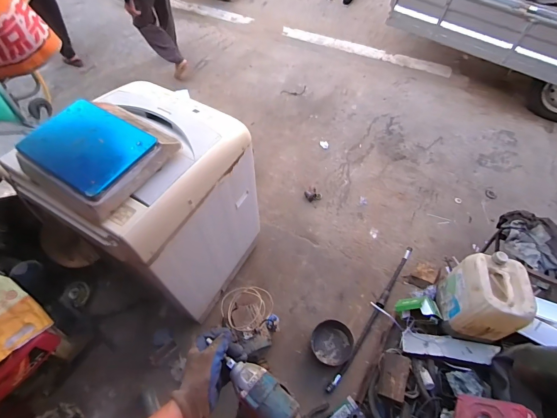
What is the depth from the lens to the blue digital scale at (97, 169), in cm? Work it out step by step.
Opposite edges: (50, 195), (136, 115)
Real span across the line of sight ≈ 31.9 cm
Span in pixels = √((136 - 50)² + (195 - 115)²) = 117 px
Focal length ≈ 320 px
Depth = focal length · real span / span in pixels = 320 · 31.9 / 117 = 87.2 cm
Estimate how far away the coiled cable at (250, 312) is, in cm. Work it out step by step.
Opposite edges: (220, 308), (273, 308)
Real span across the line of sight ≈ 22.6 cm
Span in pixels = 273 - 220 = 53 px
Depth = focal length · real span / span in pixels = 320 · 22.6 / 53 = 136.5 cm
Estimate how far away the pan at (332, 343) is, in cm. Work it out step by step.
Opposite edges: (332, 319), (332, 366)
Real span across the line of sight ≈ 21.8 cm
Span in pixels = 366 - 319 = 47 px
Depth = focal length · real span / span in pixels = 320 · 21.8 / 47 = 148.4 cm
